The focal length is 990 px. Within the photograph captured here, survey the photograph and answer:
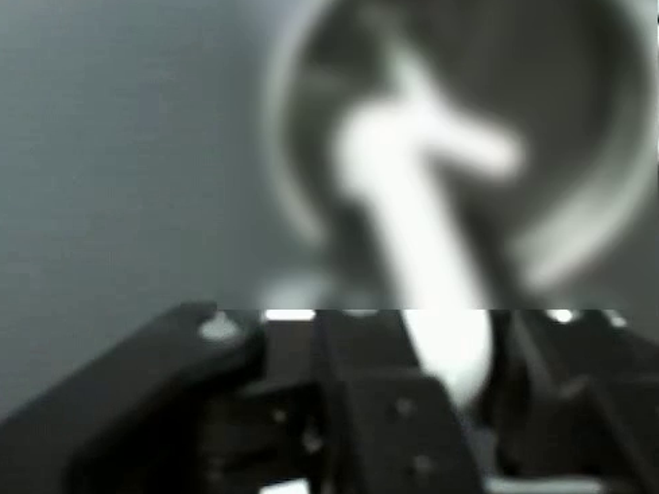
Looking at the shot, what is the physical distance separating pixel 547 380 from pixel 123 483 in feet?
0.165

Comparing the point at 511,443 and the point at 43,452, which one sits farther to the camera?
the point at 511,443

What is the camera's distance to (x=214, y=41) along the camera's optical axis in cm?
42.8

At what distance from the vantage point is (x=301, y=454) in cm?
12.8

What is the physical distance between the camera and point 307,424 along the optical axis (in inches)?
4.98

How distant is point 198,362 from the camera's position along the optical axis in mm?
114

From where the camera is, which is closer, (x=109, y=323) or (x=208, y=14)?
(x=208, y=14)

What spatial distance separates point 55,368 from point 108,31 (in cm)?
16.8

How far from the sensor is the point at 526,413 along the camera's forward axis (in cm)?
13.2

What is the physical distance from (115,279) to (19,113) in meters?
0.091

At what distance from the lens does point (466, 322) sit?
14.5 cm

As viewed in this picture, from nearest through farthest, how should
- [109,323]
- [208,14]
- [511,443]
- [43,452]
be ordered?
[43,452] → [511,443] → [208,14] → [109,323]

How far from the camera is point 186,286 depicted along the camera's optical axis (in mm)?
469

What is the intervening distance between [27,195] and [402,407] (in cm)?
37.6

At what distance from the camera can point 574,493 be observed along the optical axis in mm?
103

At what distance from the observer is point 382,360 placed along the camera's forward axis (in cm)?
11.8

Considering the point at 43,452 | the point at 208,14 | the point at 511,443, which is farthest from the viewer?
the point at 208,14

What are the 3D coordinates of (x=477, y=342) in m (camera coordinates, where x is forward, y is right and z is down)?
(0.143, 0.020, 0.013)

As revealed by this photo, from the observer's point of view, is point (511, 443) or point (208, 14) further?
point (208, 14)

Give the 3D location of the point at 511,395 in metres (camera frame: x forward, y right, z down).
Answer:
(0.138, 0.024, 0.020)

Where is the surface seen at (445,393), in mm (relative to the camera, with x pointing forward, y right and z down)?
(106, 12, 15)

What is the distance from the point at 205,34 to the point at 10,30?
0.086 meters

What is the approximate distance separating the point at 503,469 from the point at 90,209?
34.3 cm
